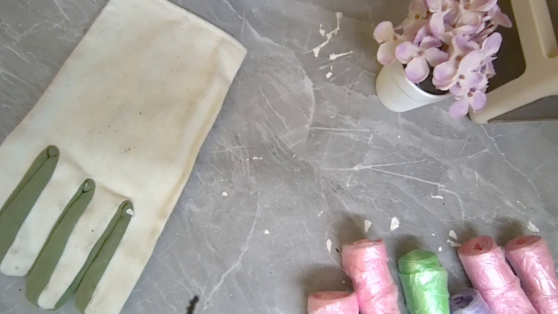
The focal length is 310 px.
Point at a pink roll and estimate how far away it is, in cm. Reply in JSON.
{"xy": [365, 255], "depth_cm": 25.4}
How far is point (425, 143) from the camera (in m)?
0.326
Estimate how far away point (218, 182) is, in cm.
27.6
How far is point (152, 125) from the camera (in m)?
0.263
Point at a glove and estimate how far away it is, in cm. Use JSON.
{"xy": [70, 198], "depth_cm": 24.0}
